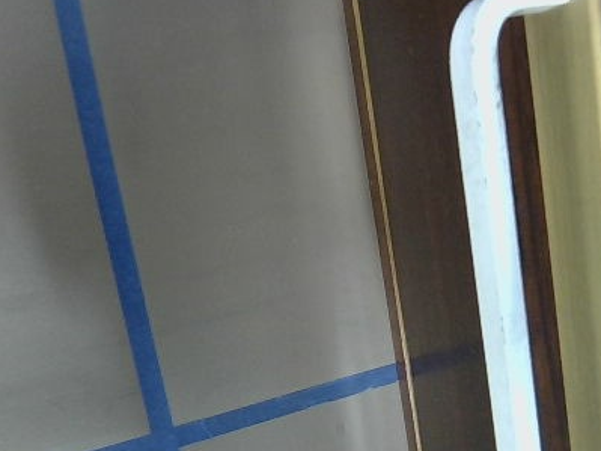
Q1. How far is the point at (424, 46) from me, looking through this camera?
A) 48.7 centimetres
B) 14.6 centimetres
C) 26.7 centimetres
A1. C) 26.7 centimetres

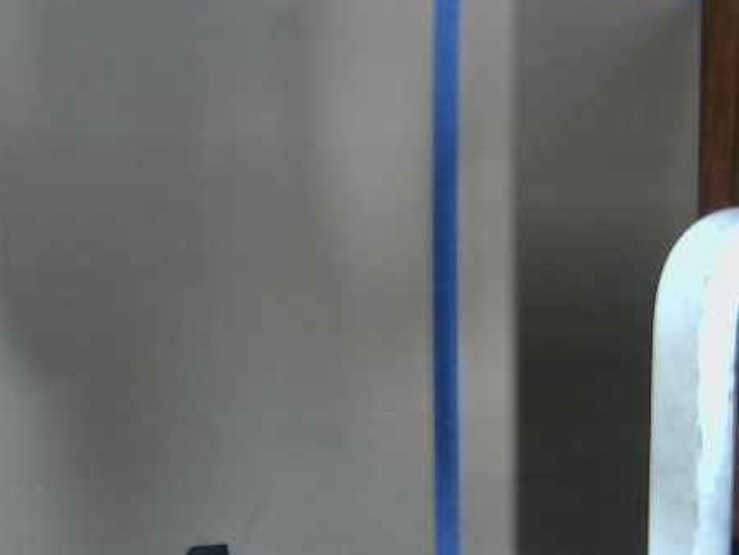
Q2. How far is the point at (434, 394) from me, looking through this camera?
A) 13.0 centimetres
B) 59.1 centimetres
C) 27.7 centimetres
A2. C) 27.7 centimetres

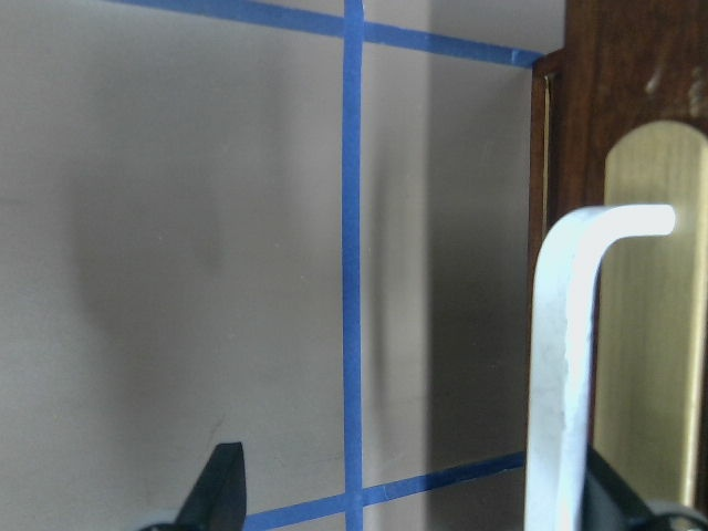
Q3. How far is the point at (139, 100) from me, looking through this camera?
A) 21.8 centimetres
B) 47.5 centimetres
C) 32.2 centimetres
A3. A) 21.8 centimetres

